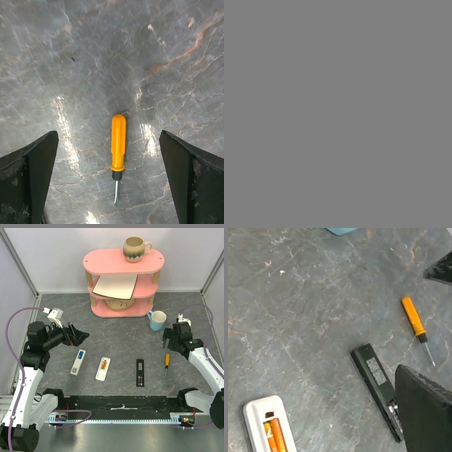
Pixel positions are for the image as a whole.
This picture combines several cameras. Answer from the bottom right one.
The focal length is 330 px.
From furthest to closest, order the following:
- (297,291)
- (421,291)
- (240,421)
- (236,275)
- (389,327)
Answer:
1. (421,291)
2. (389,327)
3. (297,291)
4. (236,275)
5. (240,421)

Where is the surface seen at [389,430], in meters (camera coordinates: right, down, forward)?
(0.072, 0.134, 0.509)

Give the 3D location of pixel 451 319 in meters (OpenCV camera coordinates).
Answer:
(0.222, -0.041, 0.695)

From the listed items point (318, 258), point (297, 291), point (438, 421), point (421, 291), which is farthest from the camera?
point (421, 291)

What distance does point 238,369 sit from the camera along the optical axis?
404 millimetres

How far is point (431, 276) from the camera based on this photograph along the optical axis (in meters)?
0.509

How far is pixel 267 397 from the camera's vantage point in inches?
15.61

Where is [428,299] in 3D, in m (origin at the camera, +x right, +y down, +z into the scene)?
(0.173, -0.080, 0.677)

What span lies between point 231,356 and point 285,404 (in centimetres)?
9.1

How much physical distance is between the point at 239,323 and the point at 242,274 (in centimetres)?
7.6

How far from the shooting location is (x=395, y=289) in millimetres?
629

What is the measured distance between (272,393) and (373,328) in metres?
0.218

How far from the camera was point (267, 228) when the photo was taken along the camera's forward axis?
50.5 centimetres

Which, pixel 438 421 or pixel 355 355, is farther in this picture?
pixel 355 355

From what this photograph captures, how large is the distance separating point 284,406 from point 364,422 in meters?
0.127

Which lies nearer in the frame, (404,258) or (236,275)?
(236,275)

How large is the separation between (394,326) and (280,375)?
0.244m

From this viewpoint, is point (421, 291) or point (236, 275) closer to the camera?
point (236, 275)

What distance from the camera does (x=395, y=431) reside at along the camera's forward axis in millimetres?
504

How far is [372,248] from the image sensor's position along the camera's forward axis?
633mm

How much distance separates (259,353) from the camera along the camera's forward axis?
428 millimetres

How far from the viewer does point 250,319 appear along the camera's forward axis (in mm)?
436
